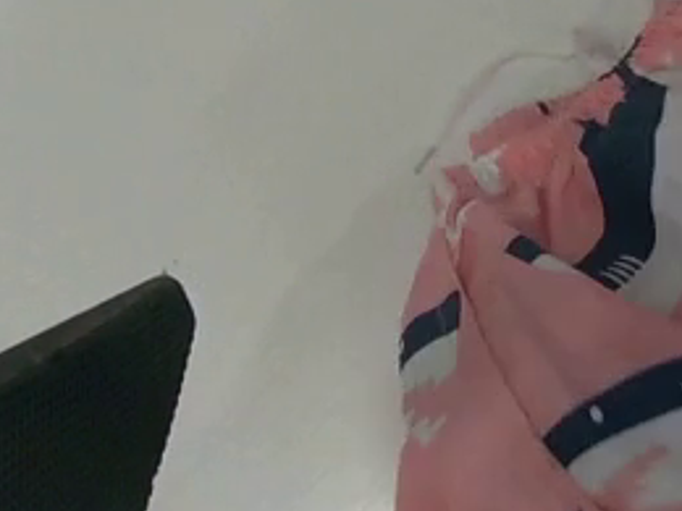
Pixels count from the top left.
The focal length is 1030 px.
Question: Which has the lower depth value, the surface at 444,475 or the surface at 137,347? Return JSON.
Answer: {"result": "surface at 137,347"}

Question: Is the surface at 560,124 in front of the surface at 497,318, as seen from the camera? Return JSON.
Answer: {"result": false}

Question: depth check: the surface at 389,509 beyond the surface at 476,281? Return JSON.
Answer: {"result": true}

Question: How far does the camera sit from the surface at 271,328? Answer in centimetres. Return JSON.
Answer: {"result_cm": 42.4}

